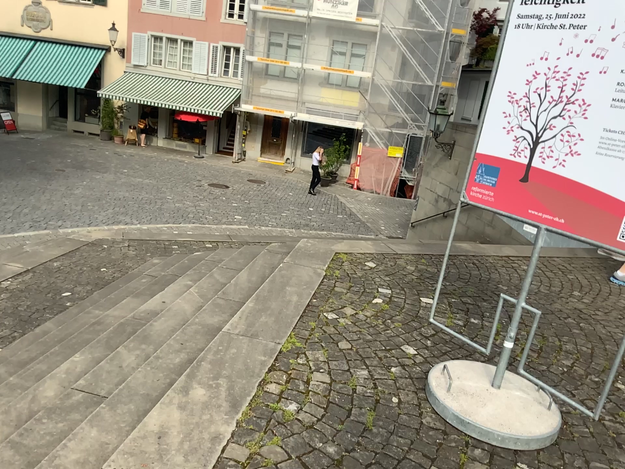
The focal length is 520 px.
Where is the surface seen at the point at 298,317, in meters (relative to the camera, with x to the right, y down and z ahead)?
(-0.06, 0.51, 3.18)

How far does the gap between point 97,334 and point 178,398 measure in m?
1.79

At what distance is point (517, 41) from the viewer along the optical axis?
2418 mm

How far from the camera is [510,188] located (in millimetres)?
2438

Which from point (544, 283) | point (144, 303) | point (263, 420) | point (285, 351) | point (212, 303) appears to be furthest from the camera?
point (544, 283)

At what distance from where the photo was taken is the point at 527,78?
2377 millimetres

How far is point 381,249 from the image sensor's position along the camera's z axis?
4.92 meters

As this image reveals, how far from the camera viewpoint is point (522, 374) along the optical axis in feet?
9.13

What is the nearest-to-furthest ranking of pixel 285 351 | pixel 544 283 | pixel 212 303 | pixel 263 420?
pixel 263 420
pixel 285 351
pixel 212 303
pixel 544 283

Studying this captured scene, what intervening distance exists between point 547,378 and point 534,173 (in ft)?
4.50

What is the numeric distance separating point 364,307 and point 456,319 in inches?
25.2

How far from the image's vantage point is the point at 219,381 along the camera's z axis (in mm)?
2395

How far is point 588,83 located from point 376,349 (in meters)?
1.71

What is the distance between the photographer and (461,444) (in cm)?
232

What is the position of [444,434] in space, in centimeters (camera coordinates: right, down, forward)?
(62, 90, 235)

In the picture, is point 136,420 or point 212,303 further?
point 212,303

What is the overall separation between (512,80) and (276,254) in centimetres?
278

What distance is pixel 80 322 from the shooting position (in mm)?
4207

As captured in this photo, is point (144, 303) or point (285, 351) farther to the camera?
point (144, 303)

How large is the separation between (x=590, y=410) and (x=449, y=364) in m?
0.82

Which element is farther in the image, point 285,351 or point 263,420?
point 285,351

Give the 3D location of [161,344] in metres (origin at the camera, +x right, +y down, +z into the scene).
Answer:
(-0.89, 0.67, 3.18)

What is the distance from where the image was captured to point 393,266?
447 centimetres
